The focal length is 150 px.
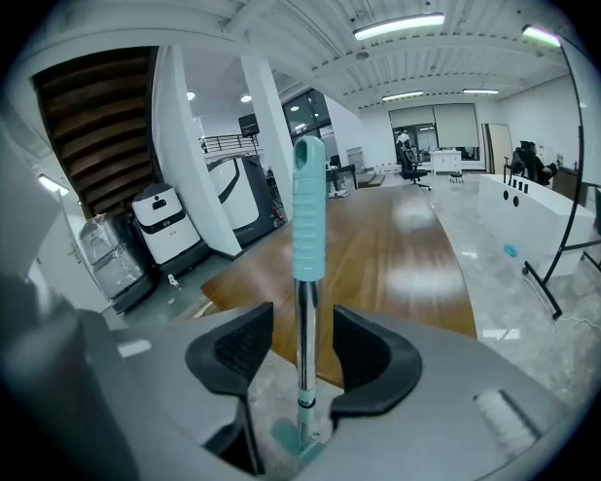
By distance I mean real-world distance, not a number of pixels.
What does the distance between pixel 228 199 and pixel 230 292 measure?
1446 mm

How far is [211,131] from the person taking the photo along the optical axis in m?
5.410

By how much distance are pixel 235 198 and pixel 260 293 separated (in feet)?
4.922

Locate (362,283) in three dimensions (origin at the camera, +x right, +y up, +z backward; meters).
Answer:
(0.117, -0.083, -0.262)

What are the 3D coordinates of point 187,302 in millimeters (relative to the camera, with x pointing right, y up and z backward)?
(-977, -545, -1048)

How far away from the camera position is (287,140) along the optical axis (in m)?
1.457

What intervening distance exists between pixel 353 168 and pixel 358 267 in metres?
2.515

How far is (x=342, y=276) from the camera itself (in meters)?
0.295

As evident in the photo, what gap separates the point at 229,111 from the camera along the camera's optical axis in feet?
17.092

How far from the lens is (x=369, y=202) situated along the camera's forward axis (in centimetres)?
64.6

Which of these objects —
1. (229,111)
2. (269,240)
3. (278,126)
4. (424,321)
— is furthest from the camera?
(229,111)

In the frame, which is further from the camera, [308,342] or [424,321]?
[424,321]

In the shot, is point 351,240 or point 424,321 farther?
point 351,240

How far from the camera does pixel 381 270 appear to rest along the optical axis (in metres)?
0.273

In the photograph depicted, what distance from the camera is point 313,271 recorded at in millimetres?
83

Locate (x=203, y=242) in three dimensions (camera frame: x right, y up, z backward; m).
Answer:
(-1.268, -0.044, -1.732)

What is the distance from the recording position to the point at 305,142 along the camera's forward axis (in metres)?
0.072

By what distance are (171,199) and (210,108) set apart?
6.606m

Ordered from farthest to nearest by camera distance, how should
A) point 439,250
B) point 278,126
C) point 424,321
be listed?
point 278,126 > point 439,250 > point 424,321

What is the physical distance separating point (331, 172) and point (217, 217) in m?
1.489

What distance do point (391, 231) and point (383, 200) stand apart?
31.1 centimetres

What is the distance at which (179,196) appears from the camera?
5.329 feet

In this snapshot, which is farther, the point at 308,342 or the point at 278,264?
the point at 278,264
